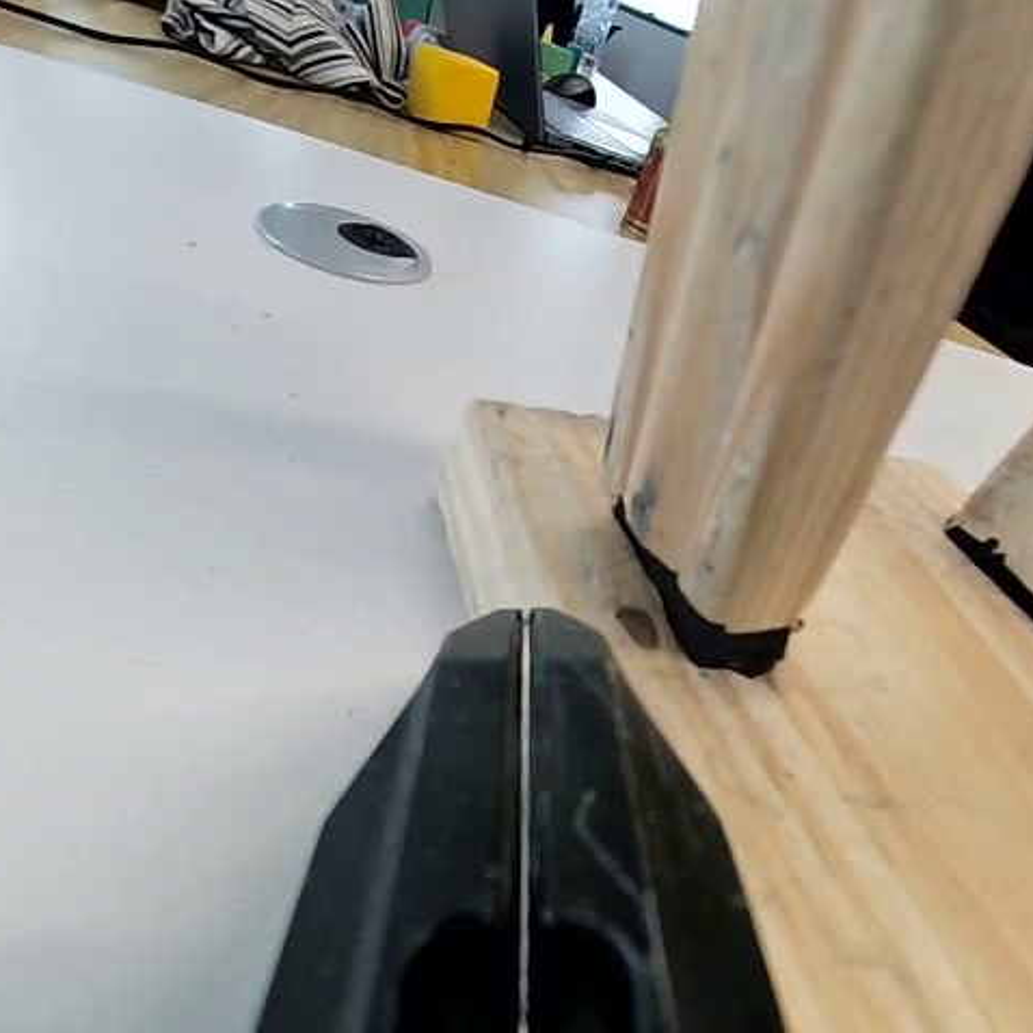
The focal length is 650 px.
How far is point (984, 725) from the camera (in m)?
0.12
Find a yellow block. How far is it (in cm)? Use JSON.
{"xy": [457, 85], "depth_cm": 48.9}
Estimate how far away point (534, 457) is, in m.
0.14
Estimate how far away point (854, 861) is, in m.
0.09
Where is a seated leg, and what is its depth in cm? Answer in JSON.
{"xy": [815, 275], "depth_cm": 8.2}
